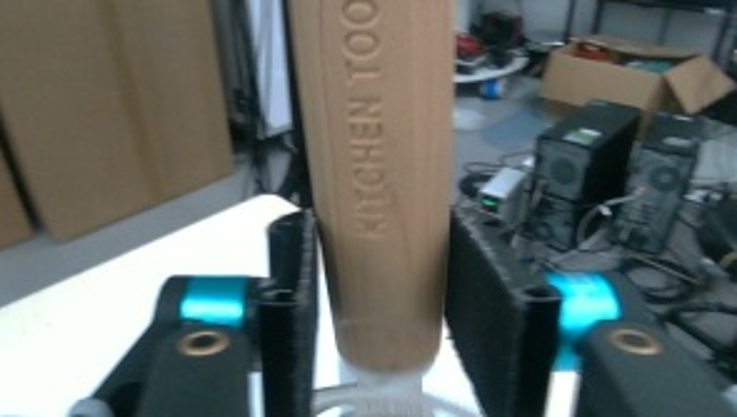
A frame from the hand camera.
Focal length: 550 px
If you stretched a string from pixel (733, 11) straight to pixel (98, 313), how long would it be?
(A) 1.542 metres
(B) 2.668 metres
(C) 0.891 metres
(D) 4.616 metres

(B) 2.668 metres

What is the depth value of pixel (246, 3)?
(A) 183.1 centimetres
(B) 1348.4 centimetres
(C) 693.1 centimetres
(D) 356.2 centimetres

(A) 183.1 centimetres

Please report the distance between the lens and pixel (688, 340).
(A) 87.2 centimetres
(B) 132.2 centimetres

(B) 132.2 centimetres

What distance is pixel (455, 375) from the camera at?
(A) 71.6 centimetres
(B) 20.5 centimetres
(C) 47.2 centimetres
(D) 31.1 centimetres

(C) 47.2 centimetres

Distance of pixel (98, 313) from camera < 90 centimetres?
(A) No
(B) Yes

(B) Yes

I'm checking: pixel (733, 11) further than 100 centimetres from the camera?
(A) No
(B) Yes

(B) Yes

